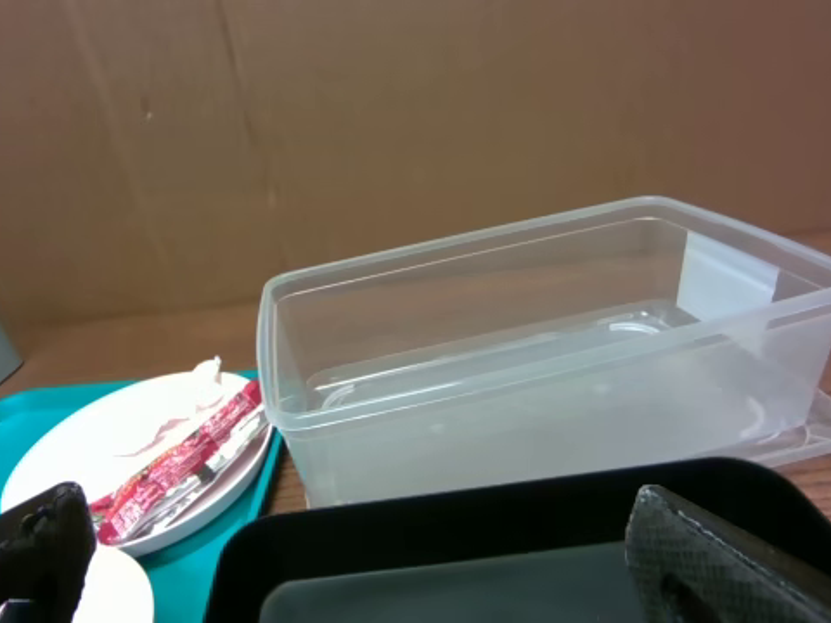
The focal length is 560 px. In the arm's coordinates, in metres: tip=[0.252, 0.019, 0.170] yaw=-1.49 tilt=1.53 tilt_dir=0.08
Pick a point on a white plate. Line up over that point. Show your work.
White plate: at (109, 430)
Going straight down, the gripper lands: below the image
Offset right in the image ≈ -0.228 m
Offset up in the image ≈ 0.281 m
Image right, in the arm's axes = (cos(yaw), sin(yaw)) = (cos(-1.49), sin(-1.49)) = (0.081, -0.997)
Image up, in the arm's axes = (-sin(yaw), cos(yaw)) = (0.997, 0.081)
Move = offset right × image right + offset up × image up = -0.228 × (0.081, -0.997) + 0.281 × (0.997, 0.081) = (0.262, 0.250) m
New position = tip + move = (0.252, 0.019) + (0.262, 0.250) = (0.514, 0.269) m
Distance to move = √(0.262² + 0.250²) = 0.362 m
Lined up to begin with (within 0.02 m)? 0.362 ≥ 0.02, so no
